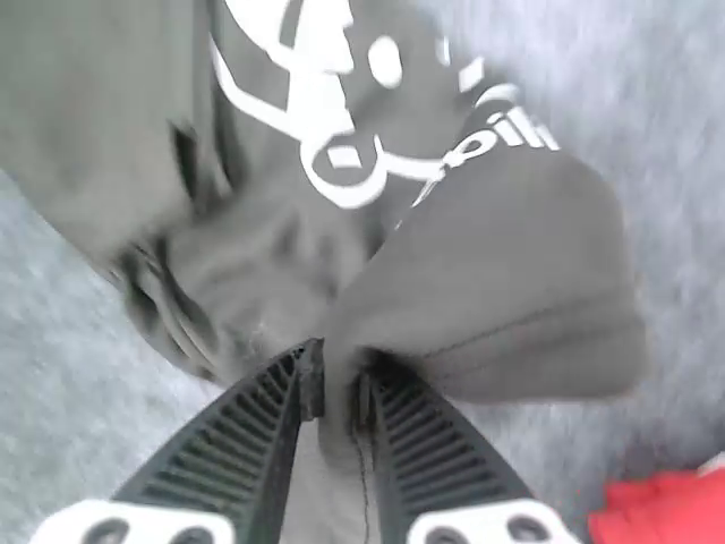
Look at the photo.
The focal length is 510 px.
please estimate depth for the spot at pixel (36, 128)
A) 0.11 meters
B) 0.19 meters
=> B
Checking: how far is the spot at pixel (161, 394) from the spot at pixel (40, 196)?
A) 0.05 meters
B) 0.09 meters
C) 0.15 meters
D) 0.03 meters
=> B
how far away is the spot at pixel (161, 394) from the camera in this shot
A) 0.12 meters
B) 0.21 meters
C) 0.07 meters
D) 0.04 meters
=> B
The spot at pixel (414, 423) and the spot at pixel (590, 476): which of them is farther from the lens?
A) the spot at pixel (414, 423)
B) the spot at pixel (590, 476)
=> B
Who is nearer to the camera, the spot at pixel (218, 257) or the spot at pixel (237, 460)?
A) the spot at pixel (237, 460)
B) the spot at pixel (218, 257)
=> A
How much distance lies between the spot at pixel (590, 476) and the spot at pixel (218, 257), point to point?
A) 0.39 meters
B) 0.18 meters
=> B
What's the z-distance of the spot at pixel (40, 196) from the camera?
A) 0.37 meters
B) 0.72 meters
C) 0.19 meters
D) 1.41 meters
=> C
